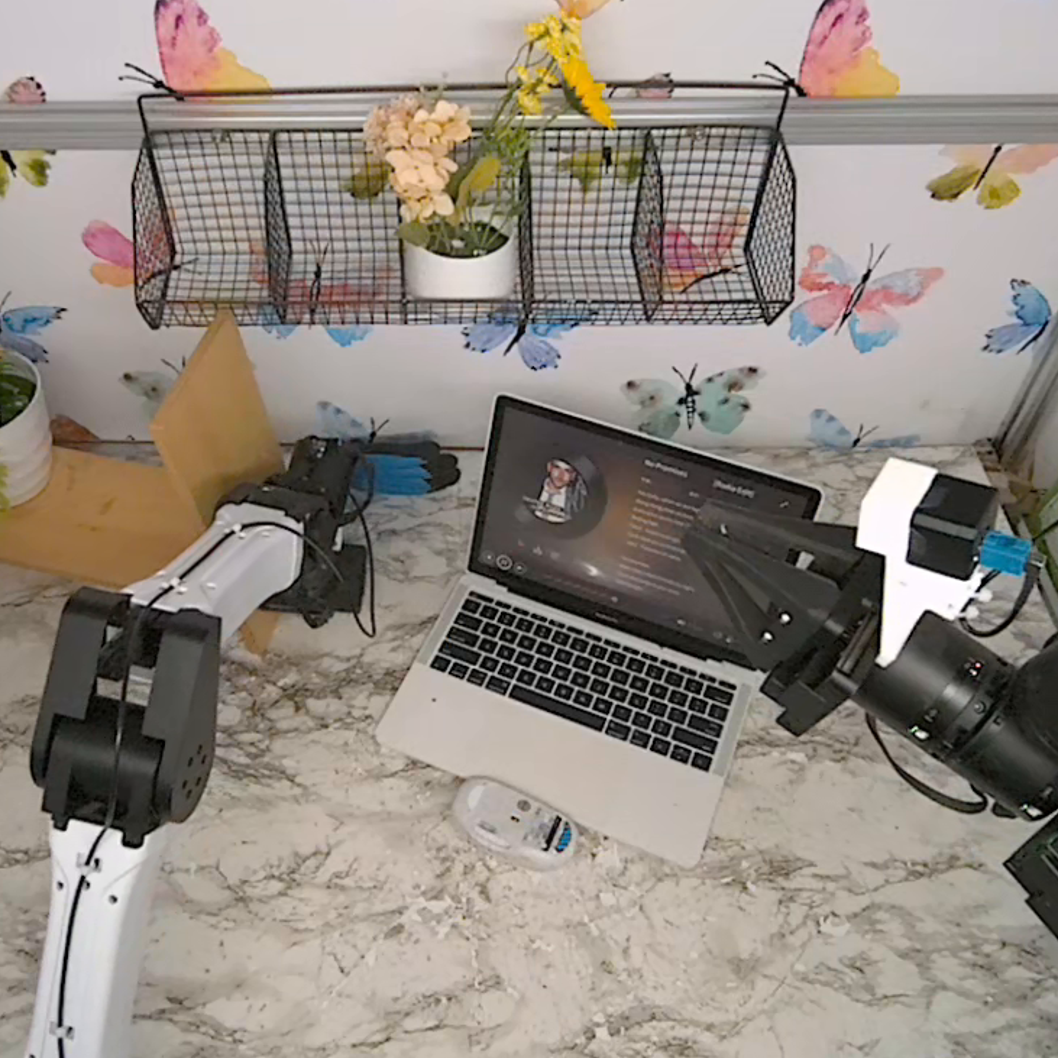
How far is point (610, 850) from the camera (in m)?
0.933
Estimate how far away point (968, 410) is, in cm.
122.3
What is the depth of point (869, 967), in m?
0.872
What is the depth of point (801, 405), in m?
1.205
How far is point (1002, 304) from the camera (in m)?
1.118
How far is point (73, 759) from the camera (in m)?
0.638
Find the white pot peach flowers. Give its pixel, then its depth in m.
(460, 191), 0.879 m
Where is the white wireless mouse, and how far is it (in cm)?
(498, 814), 92.2 cm
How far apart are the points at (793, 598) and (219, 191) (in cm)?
69.8
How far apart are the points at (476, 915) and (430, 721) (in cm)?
18.5
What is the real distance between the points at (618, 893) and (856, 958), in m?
0.193
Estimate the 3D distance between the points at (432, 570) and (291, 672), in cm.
18.2
